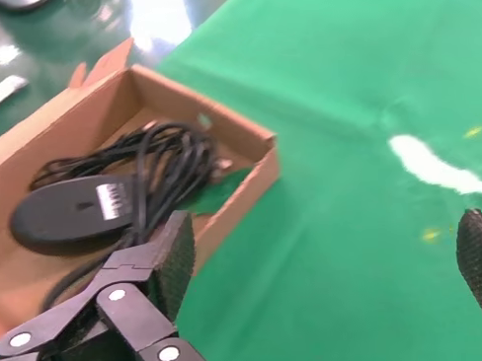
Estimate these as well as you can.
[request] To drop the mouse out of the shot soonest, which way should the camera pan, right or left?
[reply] right
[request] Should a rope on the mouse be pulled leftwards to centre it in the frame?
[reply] no
